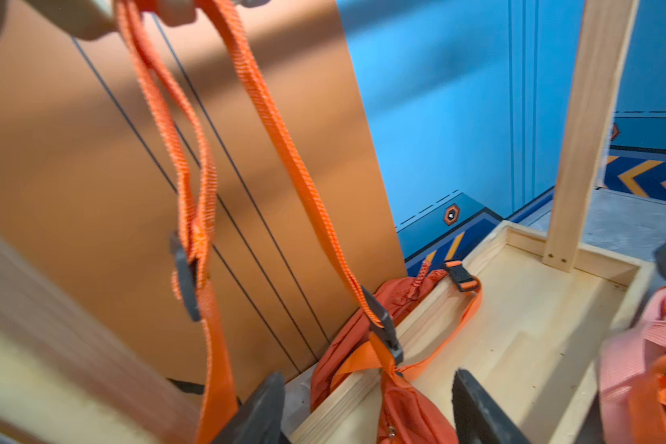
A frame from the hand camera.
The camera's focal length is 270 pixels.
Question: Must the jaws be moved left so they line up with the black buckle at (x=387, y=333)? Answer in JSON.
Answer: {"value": false}

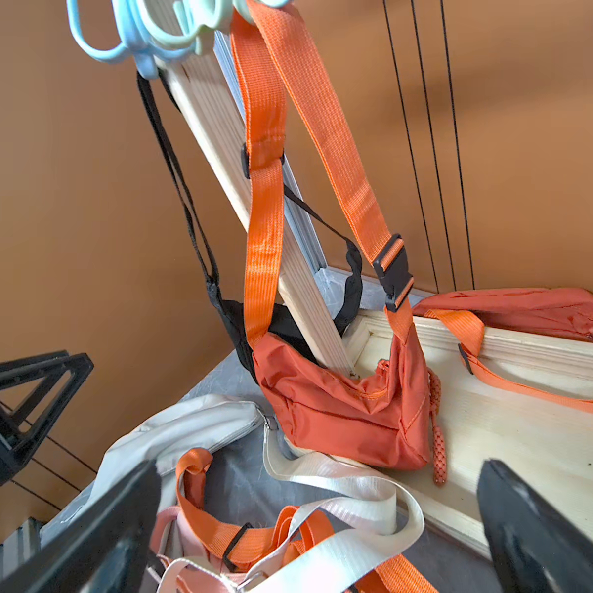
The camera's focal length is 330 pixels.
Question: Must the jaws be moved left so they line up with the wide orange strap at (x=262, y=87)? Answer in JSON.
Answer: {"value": true}

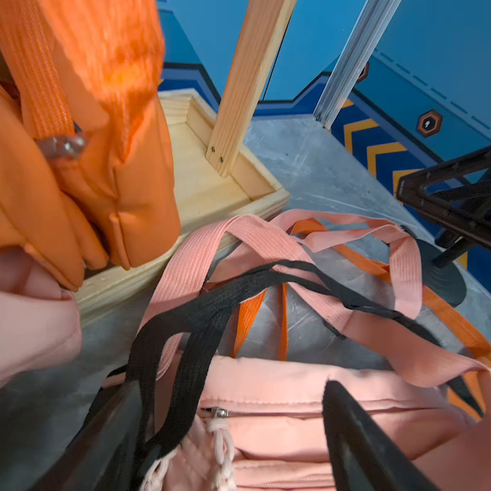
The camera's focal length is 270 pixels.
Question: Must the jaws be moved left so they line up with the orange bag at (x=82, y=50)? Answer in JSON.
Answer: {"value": true}

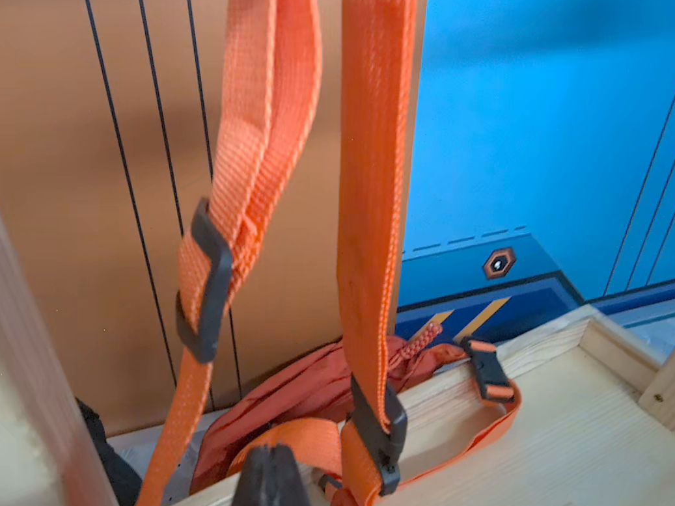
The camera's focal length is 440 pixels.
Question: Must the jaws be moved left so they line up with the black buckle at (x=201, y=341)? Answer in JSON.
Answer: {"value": true}

